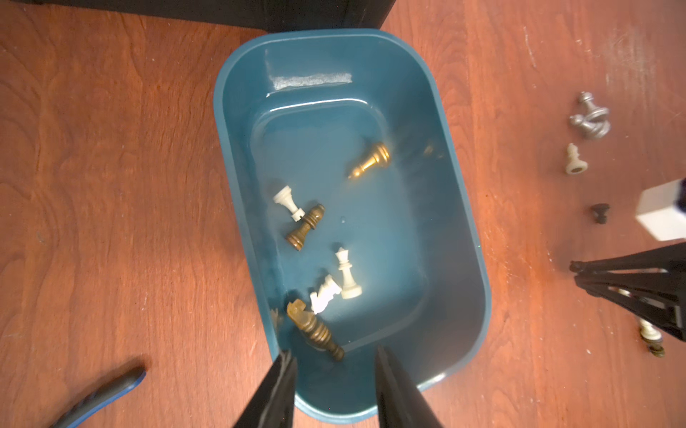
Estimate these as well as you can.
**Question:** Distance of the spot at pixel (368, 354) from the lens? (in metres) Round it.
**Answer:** 0.21 metres

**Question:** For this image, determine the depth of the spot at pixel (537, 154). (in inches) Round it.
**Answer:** 12 inches

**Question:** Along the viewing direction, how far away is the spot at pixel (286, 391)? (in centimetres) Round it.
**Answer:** 7 centimetres

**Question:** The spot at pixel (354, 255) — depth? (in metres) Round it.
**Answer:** 0.22 metres

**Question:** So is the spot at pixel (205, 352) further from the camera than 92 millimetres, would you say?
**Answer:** yep

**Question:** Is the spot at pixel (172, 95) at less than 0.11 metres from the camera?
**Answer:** nope

